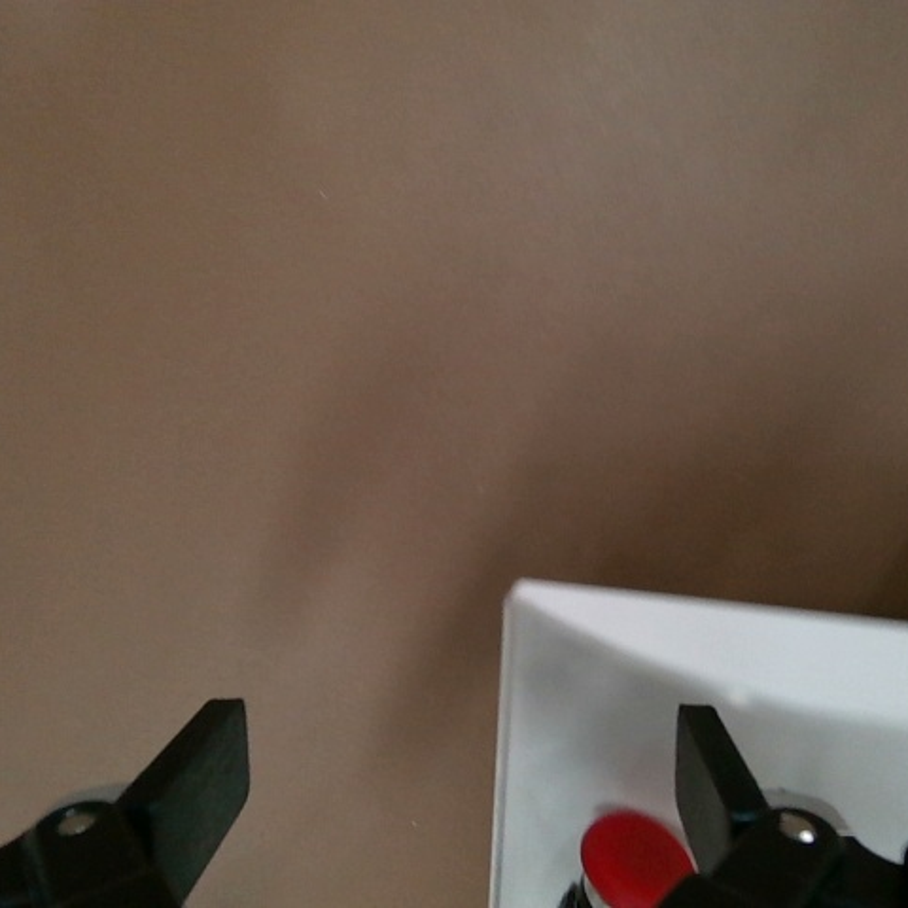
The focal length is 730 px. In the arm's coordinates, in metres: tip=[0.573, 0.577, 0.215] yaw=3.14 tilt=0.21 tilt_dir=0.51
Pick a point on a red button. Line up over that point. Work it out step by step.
Red button: pixel (636, 861)
Going straight down, the gripper lands at: (520, 600)
Gap right in the image: about 0.038 m
Gap up in the image: about -0.081 m
Image right, in the arm's axes = (cos(yaw), sin(yaw)) = (cos(3.14), sin(3.14)) = (-1.000, 0.002)
Image up, in the arm's axes = (-sin(yaw), cos(yaw)) = (-0.002, -1.000)
Move = gap right * image right + gap up * image up = 0.038 * (-1.000, 0.002) + (-0.081) * (-0.002, -1.000) = (-0.038, 0.081) m
Target = tip + move = (0.573, 0.577) + (-0.038, 0.081) = (0.535, 0.658) m
Length of the move = sqrt((-0.038)^2 + 0.081^2) = 0.089 m
Lined up before the move (within 0.02 m)? 0.089 >= 0.02, so no
